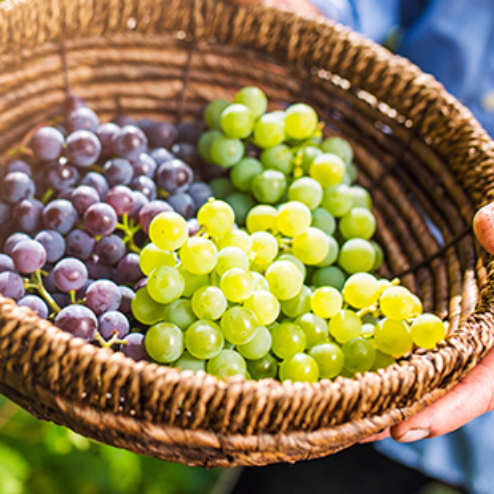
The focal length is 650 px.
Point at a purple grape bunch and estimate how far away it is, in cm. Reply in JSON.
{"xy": [88, 217], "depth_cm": 28.4}
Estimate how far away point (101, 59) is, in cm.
33.6
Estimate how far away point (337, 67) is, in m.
0.336
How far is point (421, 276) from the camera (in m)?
0.319
